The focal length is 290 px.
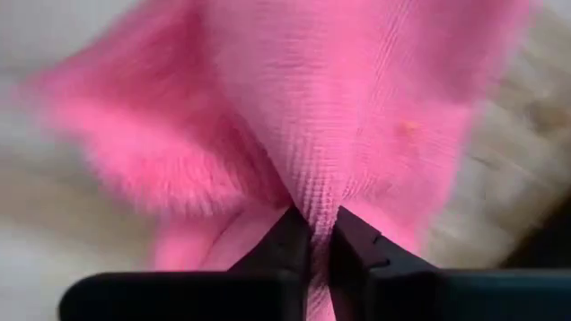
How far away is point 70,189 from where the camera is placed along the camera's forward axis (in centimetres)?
12.2

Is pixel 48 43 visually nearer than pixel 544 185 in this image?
Yes

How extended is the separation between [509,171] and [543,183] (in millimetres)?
20

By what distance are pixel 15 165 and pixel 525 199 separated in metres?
0.222

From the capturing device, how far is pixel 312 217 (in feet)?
0.282

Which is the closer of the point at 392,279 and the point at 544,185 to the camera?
the point at 392,279

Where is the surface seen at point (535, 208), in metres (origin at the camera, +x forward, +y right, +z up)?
(0.137, 0.121, -0.023)

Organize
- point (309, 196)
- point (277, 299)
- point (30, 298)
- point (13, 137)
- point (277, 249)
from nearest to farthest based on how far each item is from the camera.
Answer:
point (277, 299) → point (277, 249) → point (309, 196) → point (13, 137) → point (30, 298)

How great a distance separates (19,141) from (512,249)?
230 millimetres

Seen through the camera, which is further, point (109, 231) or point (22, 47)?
point (109, 231)

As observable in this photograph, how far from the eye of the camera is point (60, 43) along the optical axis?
0.099m

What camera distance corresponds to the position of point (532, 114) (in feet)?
0.379

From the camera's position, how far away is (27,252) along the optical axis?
13.4 centimetres

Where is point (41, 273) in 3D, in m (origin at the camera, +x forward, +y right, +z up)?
(0.140, -0.117, -0.054)

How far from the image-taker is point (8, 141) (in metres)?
0.113

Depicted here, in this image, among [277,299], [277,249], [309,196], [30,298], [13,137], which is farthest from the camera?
[30,298]

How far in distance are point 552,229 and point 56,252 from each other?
24.0cm

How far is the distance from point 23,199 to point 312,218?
123mm

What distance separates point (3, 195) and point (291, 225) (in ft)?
0.408

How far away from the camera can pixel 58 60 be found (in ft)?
0.334

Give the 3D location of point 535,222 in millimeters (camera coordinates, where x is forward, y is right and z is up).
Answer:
(142, 125, -31)

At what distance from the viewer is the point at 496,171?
127 mm

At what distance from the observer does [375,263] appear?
6.0cm
